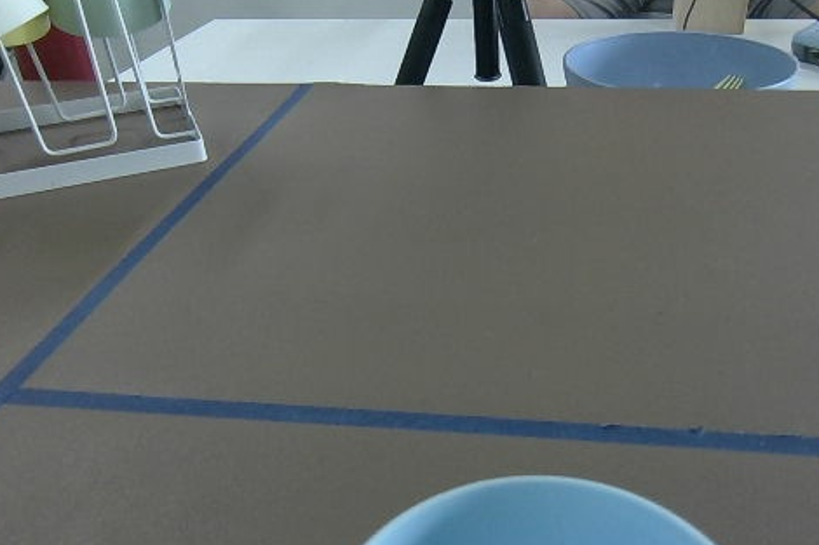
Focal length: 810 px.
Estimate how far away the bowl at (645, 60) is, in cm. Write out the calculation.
Real size ≈ 19.6 cm
Edges: (563, 60), (795, 60)
Size in the image = 795 - 563 = 232 px
Depth = focal length · real size / size in the image = 810 · 19.6 / 232 = 68.4 cm
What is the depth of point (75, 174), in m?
0.48
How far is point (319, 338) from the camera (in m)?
0.34
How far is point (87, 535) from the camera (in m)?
0.26
